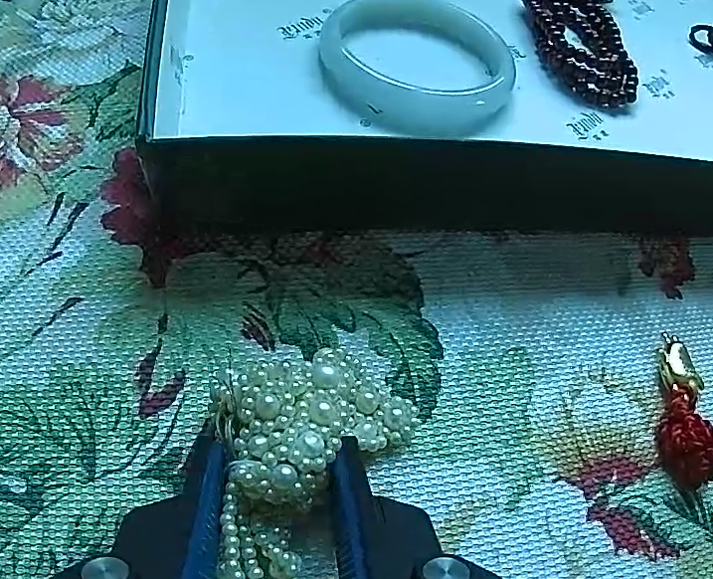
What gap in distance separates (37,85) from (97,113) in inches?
1.22

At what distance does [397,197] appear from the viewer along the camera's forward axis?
154 mm

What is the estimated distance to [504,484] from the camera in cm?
13.4

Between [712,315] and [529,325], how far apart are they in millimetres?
68

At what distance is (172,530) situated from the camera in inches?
3.40

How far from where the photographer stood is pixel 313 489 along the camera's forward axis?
117 mm

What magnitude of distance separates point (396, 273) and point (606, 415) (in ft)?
0.218

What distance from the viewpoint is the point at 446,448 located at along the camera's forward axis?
0.448 feet

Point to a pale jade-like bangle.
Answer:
(416, 78)

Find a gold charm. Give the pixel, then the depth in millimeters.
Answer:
(680, 370), 149 millimeters

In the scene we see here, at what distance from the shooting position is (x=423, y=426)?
13.9cm

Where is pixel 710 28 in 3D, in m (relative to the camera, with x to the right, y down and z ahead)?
(0.188, -0.134, 0.260)

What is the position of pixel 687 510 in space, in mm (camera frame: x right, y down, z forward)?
(88, 55, 135)

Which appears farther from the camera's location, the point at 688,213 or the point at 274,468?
the point at 688,213

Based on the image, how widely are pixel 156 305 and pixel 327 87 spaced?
0.312 ft

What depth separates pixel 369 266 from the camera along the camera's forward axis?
0.160 metres

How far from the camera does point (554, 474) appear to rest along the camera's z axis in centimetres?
13.6

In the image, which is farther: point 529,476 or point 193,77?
point 193,77

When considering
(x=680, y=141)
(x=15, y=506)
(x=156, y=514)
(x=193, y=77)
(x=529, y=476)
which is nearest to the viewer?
(x=156, y=514)
